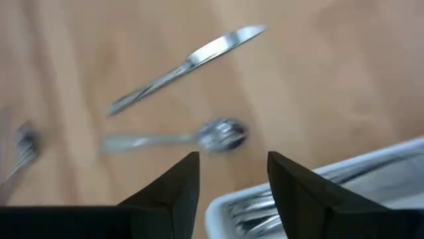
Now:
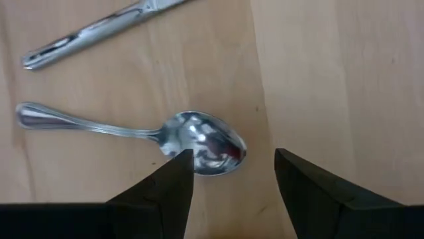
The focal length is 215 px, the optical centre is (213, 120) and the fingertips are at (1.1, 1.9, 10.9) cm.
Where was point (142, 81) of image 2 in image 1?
[181, 109]
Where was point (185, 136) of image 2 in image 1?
[213, 131]
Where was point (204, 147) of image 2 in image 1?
[226, 135]
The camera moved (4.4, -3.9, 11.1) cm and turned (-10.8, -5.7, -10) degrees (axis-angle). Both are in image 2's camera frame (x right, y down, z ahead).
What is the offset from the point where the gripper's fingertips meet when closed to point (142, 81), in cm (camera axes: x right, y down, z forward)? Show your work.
In image 1: (181, 109)
Lens distortion: small
Corrected for the turn = (181, 109) rotated by (10.8, 5.7, 10) degrees = (208, 64)
Disparity in x = 208 - 142 = 66 px
Pixels from centre = 208 - 213 = -5 px
Depth = (focal length × move right - pixels from centre × move ahead) / disparity = (215 × 4.4 - (-5) × 11.1) / 66 = (946 - (-55.5)) / 66 = 1001.5 / 66 = 15.2 cm
Right of the camera = (x - centre x) × depth / focal length = (142 - 213) × 15.2 / 215 = -5.0 cm
Down from the camera = (y - centre y) × depth / focal length = (81 - 120) × 15.2 / 215 = -2.8 cm
From the fingertips = (right, down, depth) - fingertips = (-5.0, -2.8, 15.2) - (1.1, 1.9, 10.9) = (-6.1, -4.7, 4.3) cm
Would closing now pinch that exact spot? no
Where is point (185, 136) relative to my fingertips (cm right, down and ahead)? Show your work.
In image 1: (213, 131)
Lens distortion: small
Corrected for the turn = (213, 131) rotated by (10.8, 5.7, 10) degrees = (236, 92)
Disparity in x = 236 - 185 = 51 px
Pixels from centre = 236 - 213 = 23 px
Depth = (focal length × move right - pixels from centre × move ahead) / disparity = (215 × 4.4 - 23 × 11.1) / 51 = (946 - 255.3) / 51 = 690.7 / 51 = 13.5 cm
Right of the camera = (x - centre x) × depth / focal length = (185 - 213) × 13.5 / 215 = -1.8 cm
Down from the camera = (y - centre y) × depth / focal length = (136 - 120) × 13.5 / 215 = 1.0 cm
From the fingertips = (right, down, depth) - fingertips = (-1.8, 1.0, 13.5) - (1.1, 1.9, 10.9) = (-2.9, -0.9, 2.6) cm
Would closing now pinch that exact spot? no
